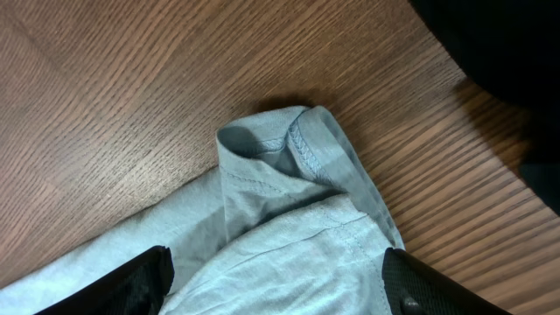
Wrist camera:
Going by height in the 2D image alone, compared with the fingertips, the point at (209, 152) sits higher.
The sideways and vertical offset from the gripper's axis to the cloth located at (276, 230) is 0.1 cm left and 3.9 cm down.
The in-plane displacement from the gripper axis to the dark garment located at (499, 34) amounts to 9.8 cm right and 6.9 cm up.
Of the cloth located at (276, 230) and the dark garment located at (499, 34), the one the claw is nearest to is the cloth.
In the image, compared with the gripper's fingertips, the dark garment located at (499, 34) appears higher.
